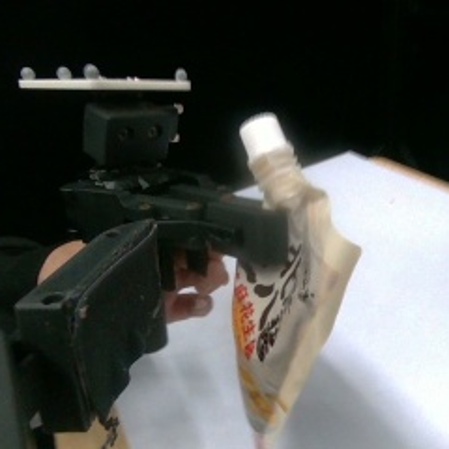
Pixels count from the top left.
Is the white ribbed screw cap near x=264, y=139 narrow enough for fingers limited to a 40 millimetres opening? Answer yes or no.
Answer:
Yes.
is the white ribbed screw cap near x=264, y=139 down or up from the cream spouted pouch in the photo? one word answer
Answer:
Up.
